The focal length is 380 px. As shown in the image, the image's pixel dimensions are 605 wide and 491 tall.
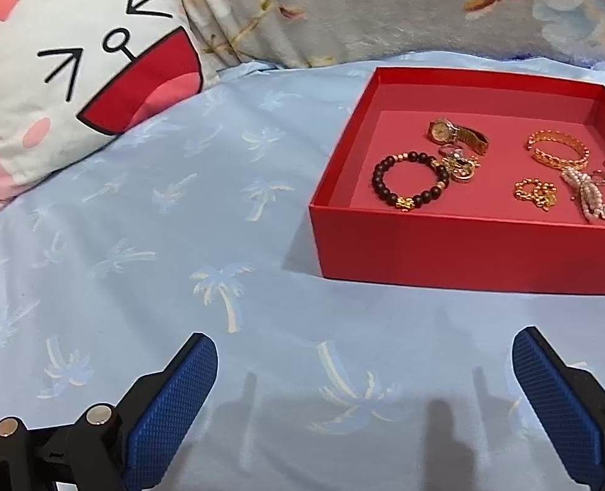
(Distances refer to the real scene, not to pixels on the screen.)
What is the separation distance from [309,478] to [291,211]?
0.18 m

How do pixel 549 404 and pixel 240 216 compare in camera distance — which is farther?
pixel 240 216

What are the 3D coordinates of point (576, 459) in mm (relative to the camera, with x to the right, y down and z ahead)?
(56, 48, 56)

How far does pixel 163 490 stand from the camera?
5.02 inches

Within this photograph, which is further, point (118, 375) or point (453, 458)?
point (118, 375)

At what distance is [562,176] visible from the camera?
0.785ft

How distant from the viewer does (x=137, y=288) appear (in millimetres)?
224

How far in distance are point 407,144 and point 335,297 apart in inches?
6.81

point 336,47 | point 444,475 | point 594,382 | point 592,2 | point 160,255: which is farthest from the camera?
point 336,47

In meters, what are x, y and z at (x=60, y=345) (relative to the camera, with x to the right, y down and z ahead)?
(-0.151, 0.062, 0.194)

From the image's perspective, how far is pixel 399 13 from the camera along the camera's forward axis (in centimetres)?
41.4

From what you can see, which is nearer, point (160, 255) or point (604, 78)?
point (160, 255)

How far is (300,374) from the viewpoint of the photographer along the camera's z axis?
0.543 ft

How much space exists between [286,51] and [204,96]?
160 mm

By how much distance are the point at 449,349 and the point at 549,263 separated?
66 millimetres

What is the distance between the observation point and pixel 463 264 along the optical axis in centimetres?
17.3

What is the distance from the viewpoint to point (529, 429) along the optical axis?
0.12 meters

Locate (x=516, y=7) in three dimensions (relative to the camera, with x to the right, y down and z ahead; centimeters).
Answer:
(25.5, -29.7, 34.6)

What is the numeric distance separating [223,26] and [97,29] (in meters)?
0.21

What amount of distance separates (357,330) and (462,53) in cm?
42.8

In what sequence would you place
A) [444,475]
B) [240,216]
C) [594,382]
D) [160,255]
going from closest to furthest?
[594,382] < [444,475] < [160,255] < [240,216]

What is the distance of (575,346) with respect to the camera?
0.14 m

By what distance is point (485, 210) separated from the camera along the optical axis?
0.23 m
